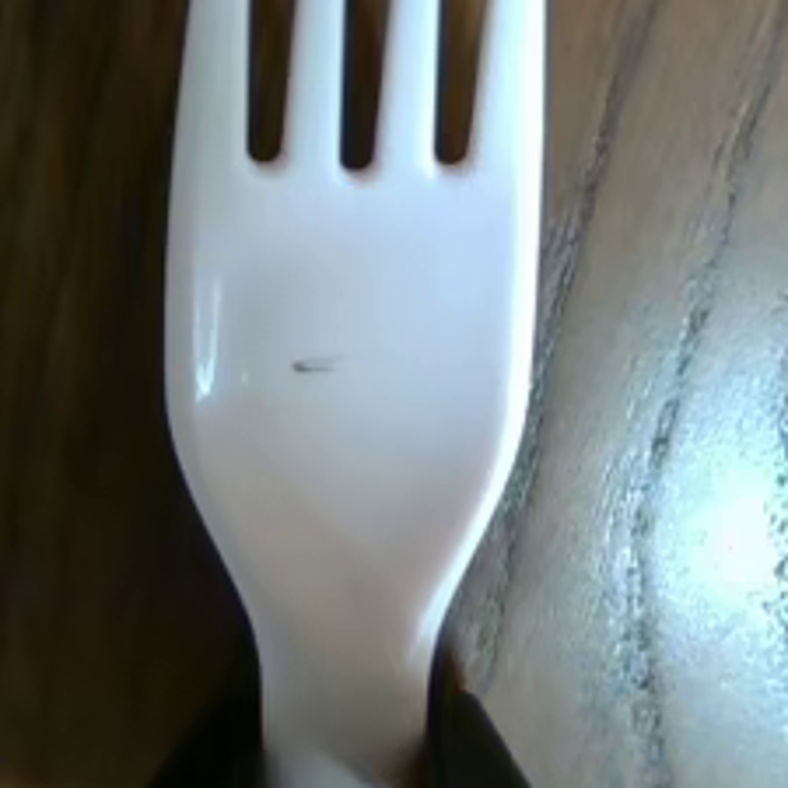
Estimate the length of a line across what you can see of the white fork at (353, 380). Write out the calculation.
True size ≈ 2.5 cm
Edge pixels: (165, 370), (525, 390)
Size in the image = √((525 − 165)² + (390 − 370)²) = 361 px
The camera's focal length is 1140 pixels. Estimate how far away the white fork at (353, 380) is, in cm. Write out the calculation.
Distance = focal length × true size ÷ size in the image = 1140 × 2.5 ÷ 361 = 7.9 cm
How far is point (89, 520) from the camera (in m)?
0.089
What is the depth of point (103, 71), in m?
0.077
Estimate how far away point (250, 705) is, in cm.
9.0
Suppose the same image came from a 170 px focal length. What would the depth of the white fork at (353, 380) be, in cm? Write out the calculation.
Distance = focal length × true size ÷ size in the image = 170 × 2.5 ÷ 361 = 1.2 cm
